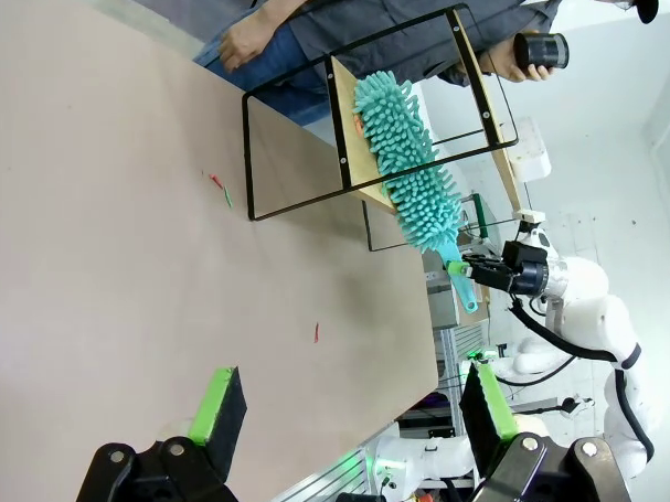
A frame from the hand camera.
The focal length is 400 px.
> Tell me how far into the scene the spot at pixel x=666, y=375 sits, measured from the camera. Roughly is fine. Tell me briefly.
From where the picture was taken, the spot at pixel x=666, y=375 is about 243 cm away.
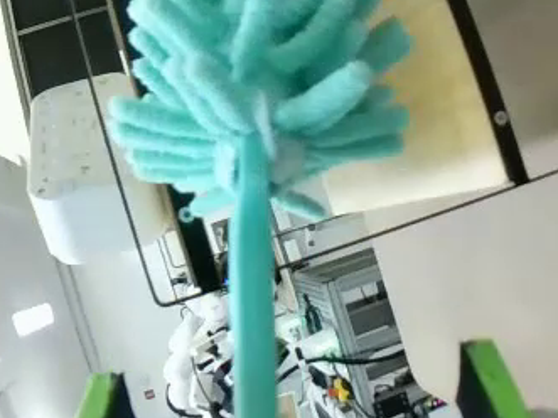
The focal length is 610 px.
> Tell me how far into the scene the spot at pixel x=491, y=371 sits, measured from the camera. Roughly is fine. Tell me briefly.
From where the picture was taken, the spot at pixel x=491, y=371 is about 12 cm away.
